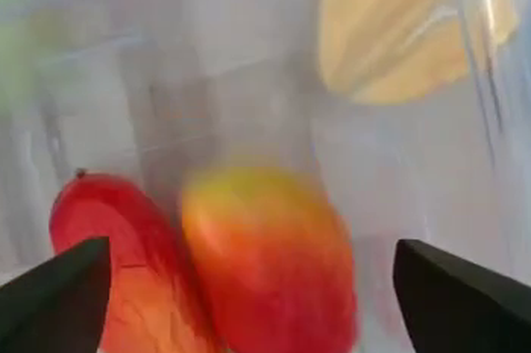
(1) sideways move needed to align with the fruit located at 264,232? Answer in mm.
Solution: right 11 mm
(2) how far is the fruit located at 264,232 in front of gripper along the direction its pointing
Answer in mm.
Solution: ~69 mm
